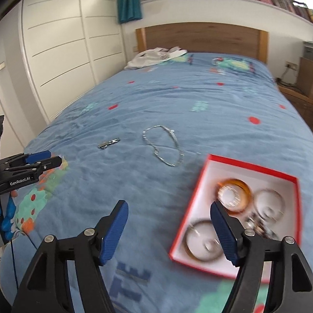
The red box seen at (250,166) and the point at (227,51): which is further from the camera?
the point at (227,51)
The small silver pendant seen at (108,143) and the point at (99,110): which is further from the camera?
the point at (99,110)
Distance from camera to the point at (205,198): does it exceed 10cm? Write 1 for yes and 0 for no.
1
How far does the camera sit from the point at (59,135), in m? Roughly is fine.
0.54m
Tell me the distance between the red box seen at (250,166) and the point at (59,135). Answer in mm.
681mm
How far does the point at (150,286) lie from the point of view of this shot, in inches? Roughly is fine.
6in
